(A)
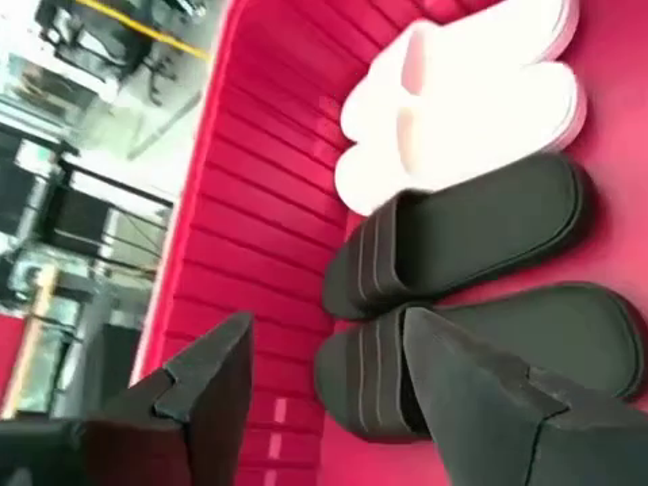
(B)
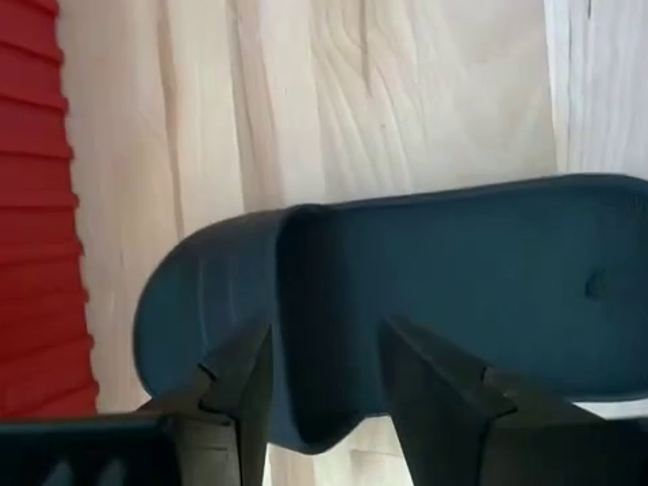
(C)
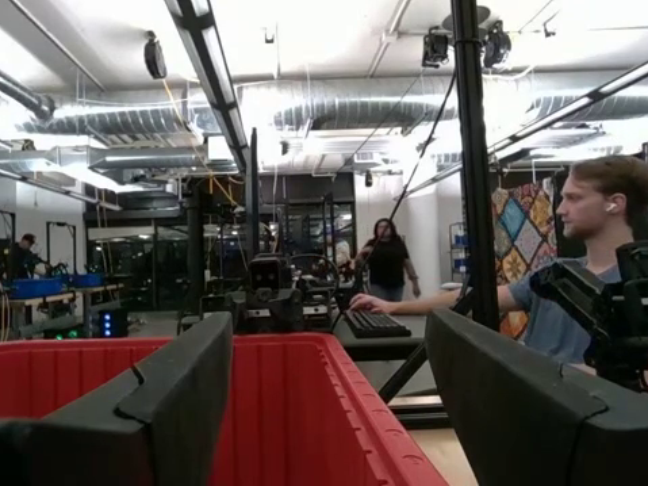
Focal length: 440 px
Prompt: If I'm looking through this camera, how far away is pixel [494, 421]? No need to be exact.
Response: 8cm

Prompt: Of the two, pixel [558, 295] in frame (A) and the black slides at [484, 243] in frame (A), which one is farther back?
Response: the black slides at [484, 243] in frame (A)

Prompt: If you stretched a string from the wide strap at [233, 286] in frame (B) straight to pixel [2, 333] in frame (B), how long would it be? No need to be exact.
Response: 16cm

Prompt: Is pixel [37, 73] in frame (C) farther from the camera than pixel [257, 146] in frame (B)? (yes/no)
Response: yes

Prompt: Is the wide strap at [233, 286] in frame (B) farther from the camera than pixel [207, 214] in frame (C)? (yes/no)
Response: no

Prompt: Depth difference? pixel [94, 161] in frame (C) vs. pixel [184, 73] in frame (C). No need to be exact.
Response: 111cm

